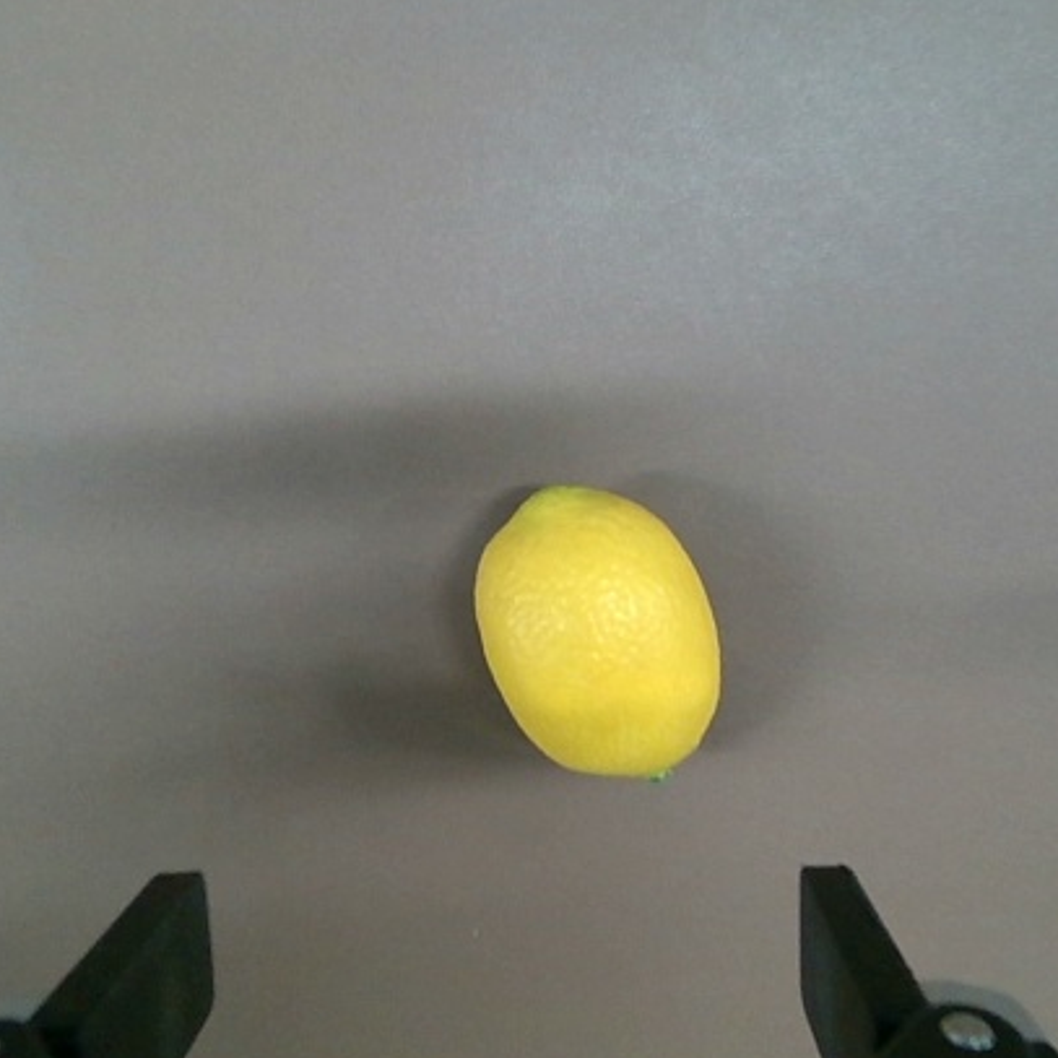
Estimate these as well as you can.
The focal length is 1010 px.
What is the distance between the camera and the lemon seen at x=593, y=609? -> 26.4 centimetres.
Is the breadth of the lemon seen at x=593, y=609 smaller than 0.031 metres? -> No.
